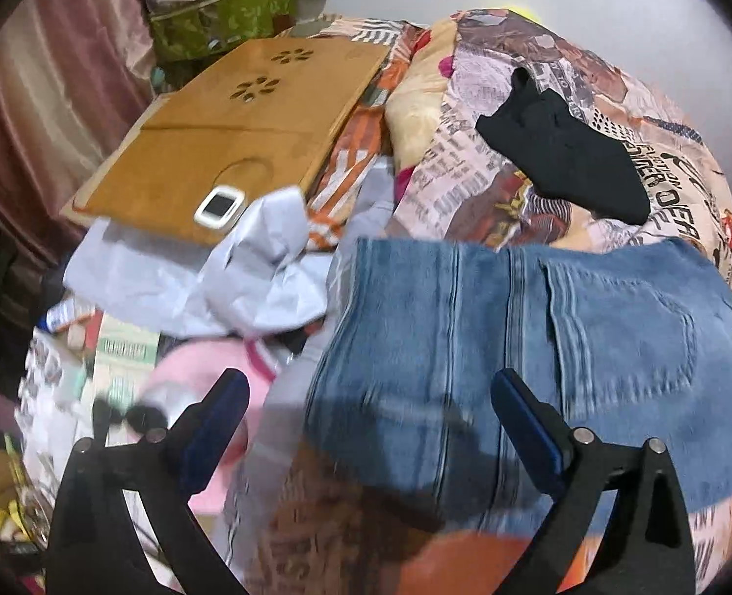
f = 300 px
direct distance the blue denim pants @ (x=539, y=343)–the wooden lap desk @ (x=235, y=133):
382 mm
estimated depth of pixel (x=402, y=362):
162 mm
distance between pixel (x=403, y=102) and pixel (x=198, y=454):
394 mm
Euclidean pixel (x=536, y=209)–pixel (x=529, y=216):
23 mm
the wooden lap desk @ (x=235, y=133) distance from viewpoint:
308 mm
